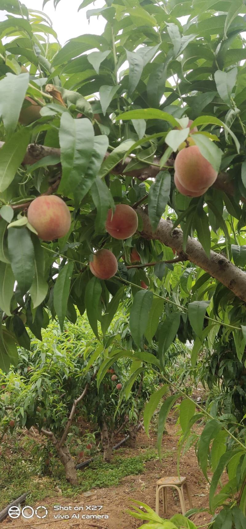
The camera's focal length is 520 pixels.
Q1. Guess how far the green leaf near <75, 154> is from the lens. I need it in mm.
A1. Around 778 millimeters.

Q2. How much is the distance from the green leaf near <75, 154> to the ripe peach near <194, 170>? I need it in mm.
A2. Around 189 millimeters.

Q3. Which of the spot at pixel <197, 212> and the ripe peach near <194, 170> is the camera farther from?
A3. The spot at pixel <197, 212>.

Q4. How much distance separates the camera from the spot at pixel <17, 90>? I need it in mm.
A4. Around 772 millimeters.

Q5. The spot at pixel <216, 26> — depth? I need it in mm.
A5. Around 906 millimeters.

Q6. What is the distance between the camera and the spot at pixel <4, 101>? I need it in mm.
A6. Around 769 millimeters.

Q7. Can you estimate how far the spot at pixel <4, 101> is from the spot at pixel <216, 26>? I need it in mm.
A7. Around 406 millimeters.

